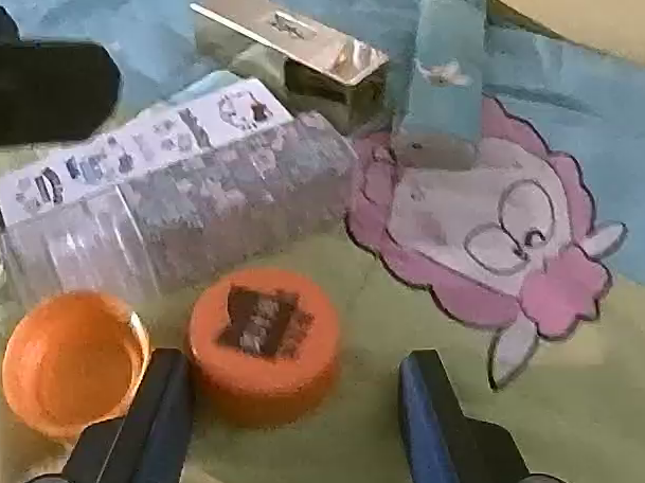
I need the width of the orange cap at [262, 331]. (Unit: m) about 0.027 m
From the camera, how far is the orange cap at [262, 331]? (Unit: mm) about 121 mm
